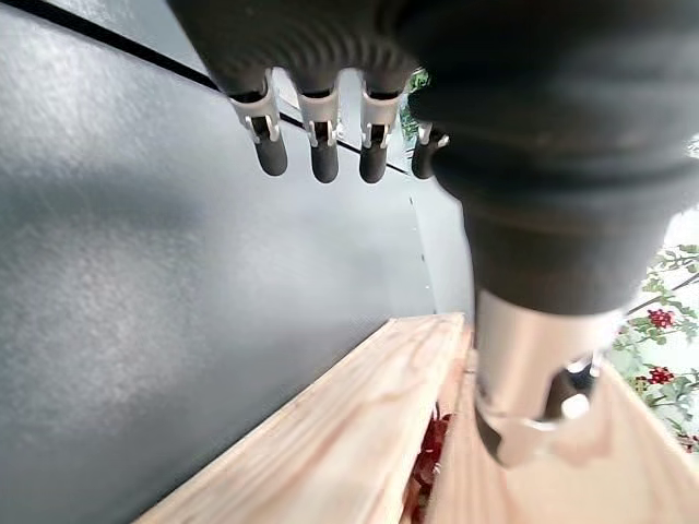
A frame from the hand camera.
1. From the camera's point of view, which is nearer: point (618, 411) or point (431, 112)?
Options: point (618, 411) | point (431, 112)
point (431, 112)
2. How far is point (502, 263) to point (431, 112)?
0.03 m
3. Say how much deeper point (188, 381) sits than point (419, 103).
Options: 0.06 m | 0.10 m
0.10 m
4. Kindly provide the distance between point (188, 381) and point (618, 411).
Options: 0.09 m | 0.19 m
0.19 m
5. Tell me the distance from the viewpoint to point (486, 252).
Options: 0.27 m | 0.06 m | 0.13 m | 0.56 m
0.06 m
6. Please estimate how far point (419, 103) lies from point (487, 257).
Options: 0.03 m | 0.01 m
0.03 m
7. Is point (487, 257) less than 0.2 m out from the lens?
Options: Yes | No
Yes
